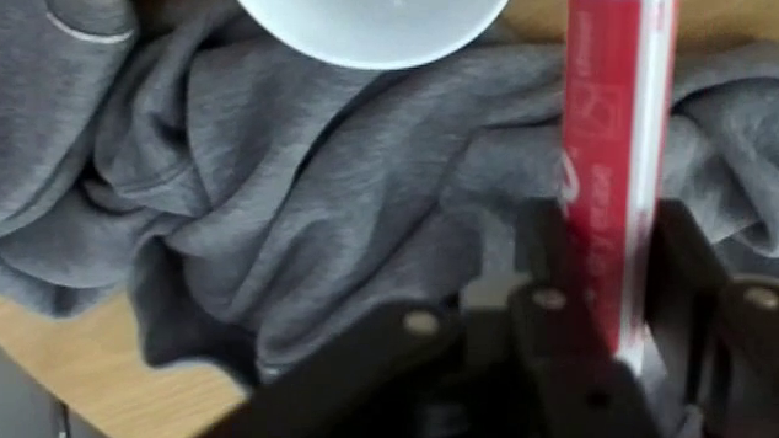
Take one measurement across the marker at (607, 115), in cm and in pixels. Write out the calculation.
Physical size ≈ 1.7 cm
Endpoints: (564, 112), (667, 120)
Size in pixels = √((667 − 564)² + (120 − 112)²) = 103 px
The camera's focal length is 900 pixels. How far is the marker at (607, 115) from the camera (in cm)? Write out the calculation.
Depth = focal length × physical size / size in pixels = 900 × 1.7 / 103 = 14.9 cm
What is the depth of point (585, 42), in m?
0.148
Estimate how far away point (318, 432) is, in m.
0.098
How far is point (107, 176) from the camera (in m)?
0.374
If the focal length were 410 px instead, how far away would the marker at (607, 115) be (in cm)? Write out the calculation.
Depth = focal length × physical size / size in pixels = 410 × 1.7 / 103 = 6.8 cm
